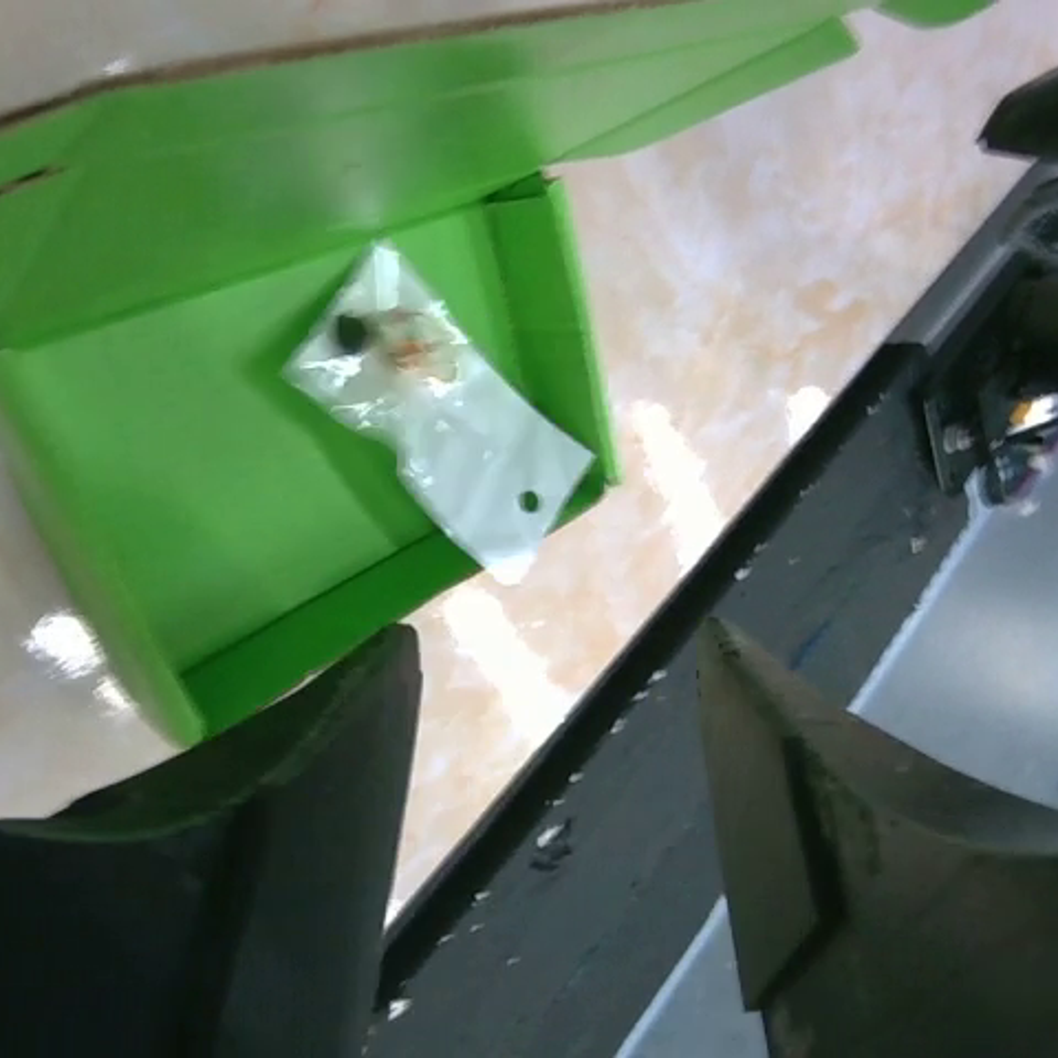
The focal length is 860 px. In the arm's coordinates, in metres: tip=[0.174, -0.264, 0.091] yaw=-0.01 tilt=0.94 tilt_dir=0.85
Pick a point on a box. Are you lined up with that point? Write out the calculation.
Box: at (217, 497)
Spot straight below the gripper: (339, 560)
Error right in the image ≈ -0.028 m
Error up in the image ≈ 0.019 m
Image right, in the arm's axes = (cos(yaw), sin(yaw)) = (cos(-0.01), sin(-0.01)) = (1.000, -0.010)
Image up, in the arm's axes = (-sin(yaw), cos(yaw)) = (0.010, 1.000)
Move = error right × image right + error up × image up = -0.028 × (1.000, -0.010) + 0.019 × (0.010, 1.000) = (-0.028, 0.019) m
Target = tip + move = (0.174, -0.264) + (-0.028, 0.019) = (0.146, -0.245) m
Length of the move = √((-0.028)² + 0.019²) = 0.034 m
Lined up (within 0.02 m)? 0.034 ≥ 0.02, so no
